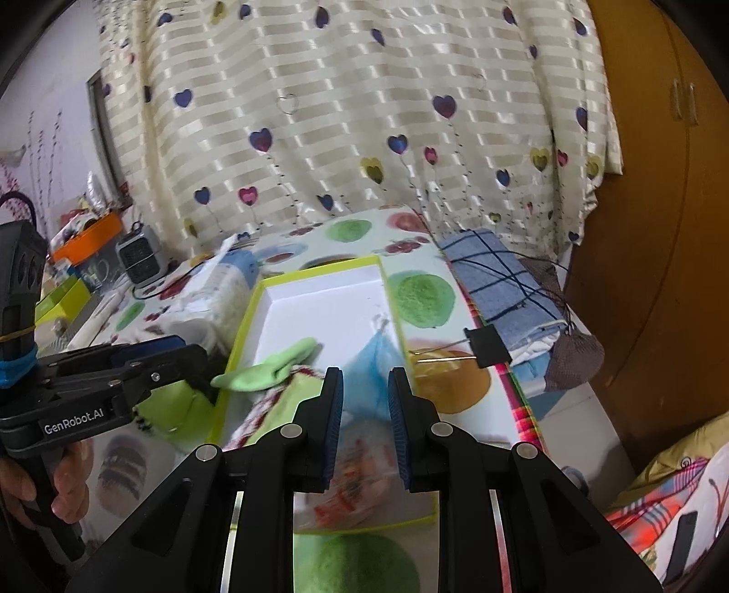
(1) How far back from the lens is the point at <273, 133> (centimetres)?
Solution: 56.4 cm
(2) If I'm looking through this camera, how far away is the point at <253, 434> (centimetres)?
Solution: 16.1 cm
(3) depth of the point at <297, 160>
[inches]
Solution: 23.5 in
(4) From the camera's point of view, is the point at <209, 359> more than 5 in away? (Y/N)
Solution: Y
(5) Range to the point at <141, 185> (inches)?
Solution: 19.8 in
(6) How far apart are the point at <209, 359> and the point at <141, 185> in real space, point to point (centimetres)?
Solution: 62.6 cm
